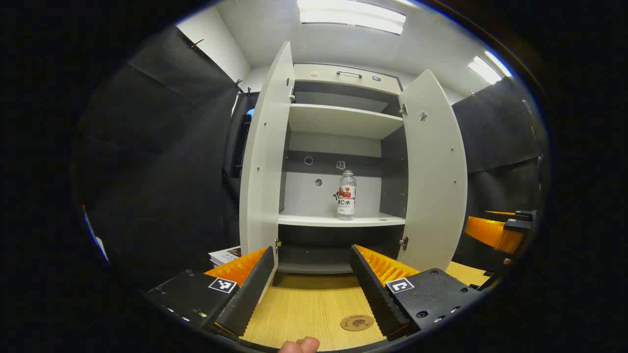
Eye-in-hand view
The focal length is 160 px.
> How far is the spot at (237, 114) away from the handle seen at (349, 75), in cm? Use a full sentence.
The direct distance between the spot at (237, 114) and the handle seen at (349, 75) works out to 92.2 cm.
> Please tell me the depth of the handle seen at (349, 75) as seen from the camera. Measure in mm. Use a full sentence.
The z-distance from the camera to the handle seen at (349, 75) is 536 mm.
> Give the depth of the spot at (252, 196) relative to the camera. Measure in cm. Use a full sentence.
The spot at (252, 196) is at a depth of 23.4 cm.
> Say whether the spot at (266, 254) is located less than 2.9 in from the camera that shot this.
No
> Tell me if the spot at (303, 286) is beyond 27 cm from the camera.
Yes
